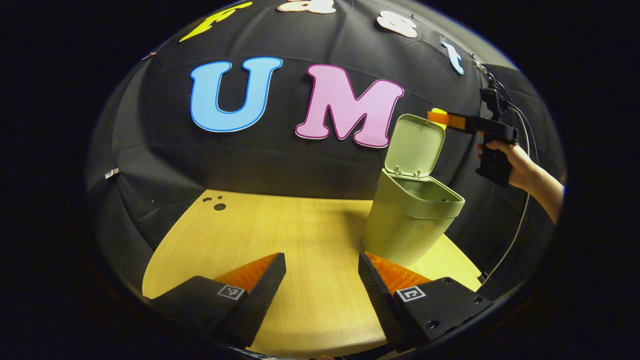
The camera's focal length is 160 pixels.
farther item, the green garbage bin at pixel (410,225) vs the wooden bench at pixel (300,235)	the wooden bench
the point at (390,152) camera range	411 mm
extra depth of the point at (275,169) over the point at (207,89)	248 mm
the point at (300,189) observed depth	636 mm
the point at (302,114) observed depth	447 mm
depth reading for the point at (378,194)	414 mm
